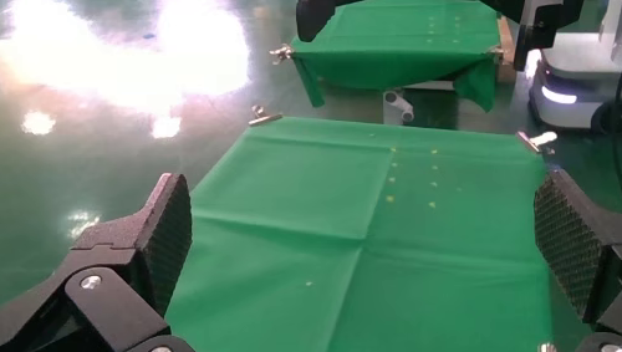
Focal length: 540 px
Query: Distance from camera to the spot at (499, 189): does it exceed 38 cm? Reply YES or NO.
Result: YES
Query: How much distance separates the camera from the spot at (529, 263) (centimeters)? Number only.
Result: 78.3
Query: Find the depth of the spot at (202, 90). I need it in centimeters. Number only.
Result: 297.8
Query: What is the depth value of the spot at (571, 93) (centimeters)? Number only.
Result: 207.9
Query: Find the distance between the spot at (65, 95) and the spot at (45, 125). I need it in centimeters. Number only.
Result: 30.9
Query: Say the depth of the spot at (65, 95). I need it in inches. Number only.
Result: 116.8
